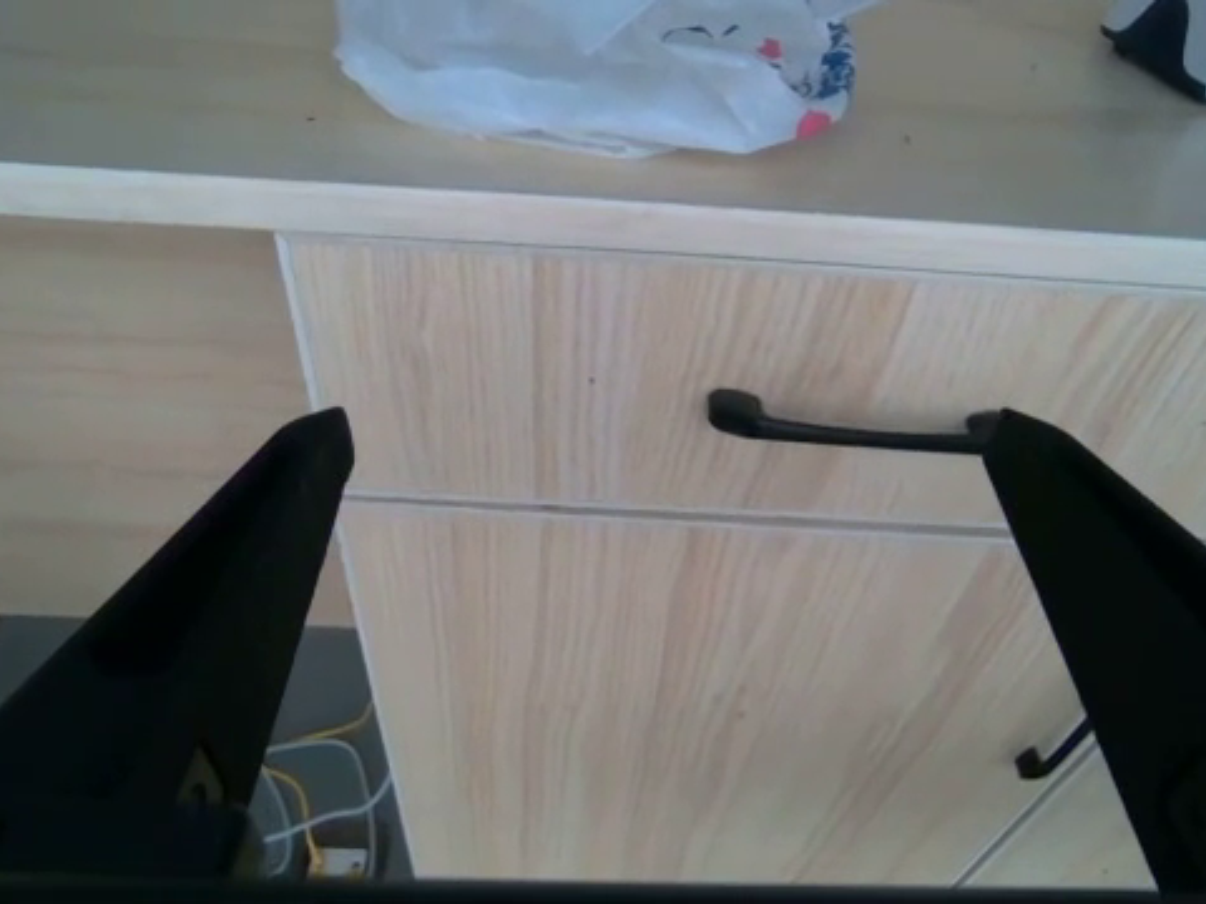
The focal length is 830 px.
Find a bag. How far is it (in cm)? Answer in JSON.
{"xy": [606, 76], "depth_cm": 27.6}
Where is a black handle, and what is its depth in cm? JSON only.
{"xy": [1036, 767], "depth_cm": 51.9}
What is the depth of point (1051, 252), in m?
0.273
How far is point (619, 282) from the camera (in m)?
0.279
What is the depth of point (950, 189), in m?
0.290
